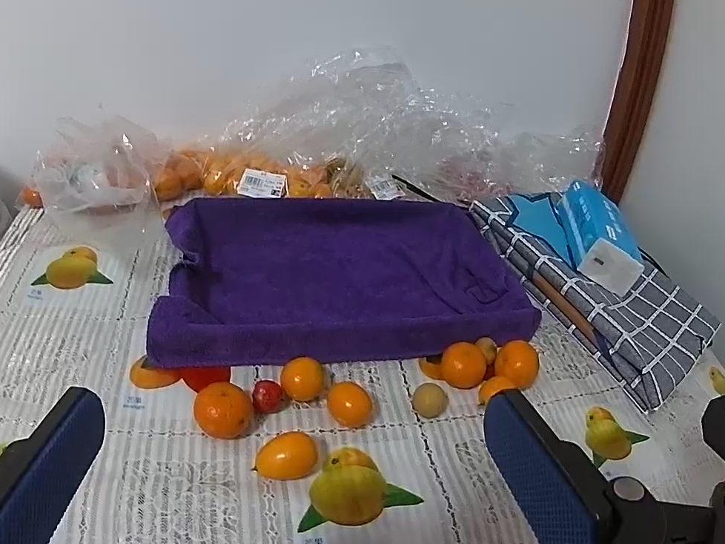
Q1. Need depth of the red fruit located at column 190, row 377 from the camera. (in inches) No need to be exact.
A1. Roughly 14 inches.

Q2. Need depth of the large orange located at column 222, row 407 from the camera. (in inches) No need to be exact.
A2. Roughly 12 inches.

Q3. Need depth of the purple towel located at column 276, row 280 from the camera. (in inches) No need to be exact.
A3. Roughly 18 inches.

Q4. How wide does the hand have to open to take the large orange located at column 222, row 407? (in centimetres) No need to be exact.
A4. Looks like 4 centimetres.

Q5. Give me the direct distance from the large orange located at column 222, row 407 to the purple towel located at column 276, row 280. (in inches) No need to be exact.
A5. approx 7 inches

